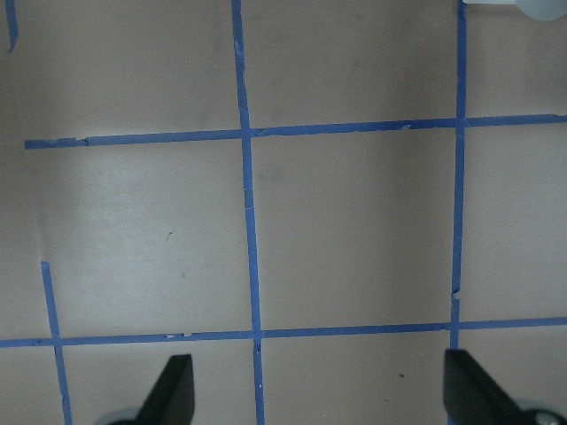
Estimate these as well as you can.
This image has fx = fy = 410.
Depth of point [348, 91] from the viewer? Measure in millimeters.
approximately 444 mm
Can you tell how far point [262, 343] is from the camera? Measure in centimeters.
approximately 49.4 cm
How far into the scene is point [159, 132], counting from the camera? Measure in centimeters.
approximately 45.3 cm
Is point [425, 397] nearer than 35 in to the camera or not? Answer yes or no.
yes
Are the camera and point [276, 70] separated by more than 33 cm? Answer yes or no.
yes
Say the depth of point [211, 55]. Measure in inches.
approximately 17.3 in
